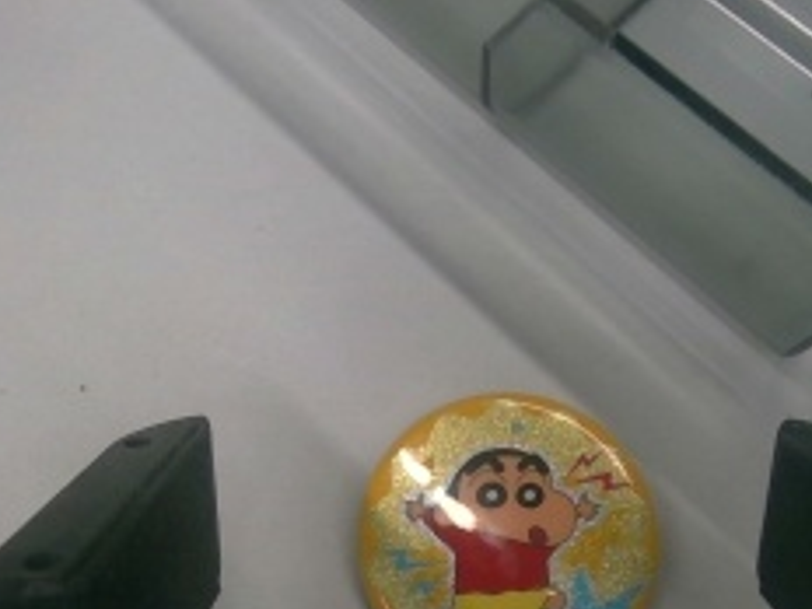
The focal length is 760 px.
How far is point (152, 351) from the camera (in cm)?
12.9
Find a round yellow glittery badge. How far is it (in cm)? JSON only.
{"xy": [512, 526], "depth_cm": 10.9}
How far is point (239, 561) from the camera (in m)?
0.121
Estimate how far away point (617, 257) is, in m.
0.128
